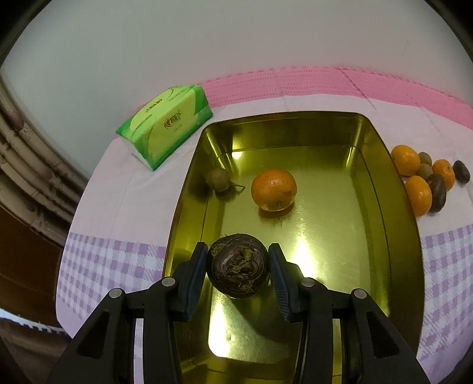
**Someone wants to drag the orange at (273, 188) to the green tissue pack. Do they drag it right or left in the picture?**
left

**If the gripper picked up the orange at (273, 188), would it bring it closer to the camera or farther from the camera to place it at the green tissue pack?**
farther

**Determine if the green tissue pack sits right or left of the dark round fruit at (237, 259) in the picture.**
left

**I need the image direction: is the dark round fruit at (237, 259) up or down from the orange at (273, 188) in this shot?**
down

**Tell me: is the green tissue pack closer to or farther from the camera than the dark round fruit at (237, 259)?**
farther

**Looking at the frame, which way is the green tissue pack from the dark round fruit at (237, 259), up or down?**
up

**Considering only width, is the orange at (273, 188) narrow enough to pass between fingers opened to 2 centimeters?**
no

